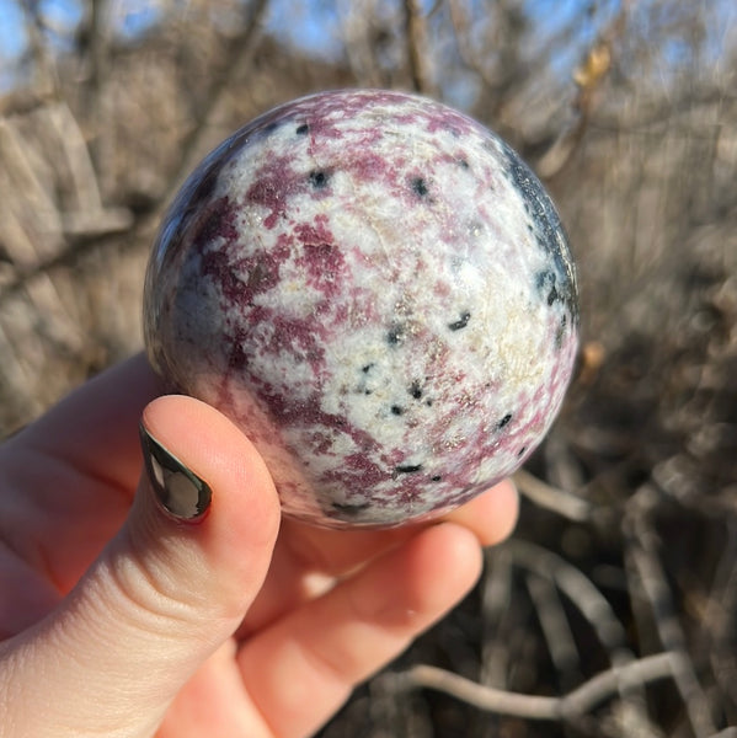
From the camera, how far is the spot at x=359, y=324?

171 mm

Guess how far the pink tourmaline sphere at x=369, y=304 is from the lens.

170 mm

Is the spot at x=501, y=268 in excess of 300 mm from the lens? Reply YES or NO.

NO

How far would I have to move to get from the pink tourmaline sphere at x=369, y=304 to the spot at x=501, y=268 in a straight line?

21 mm

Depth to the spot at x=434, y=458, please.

180 mm

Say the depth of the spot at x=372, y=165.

175 mm

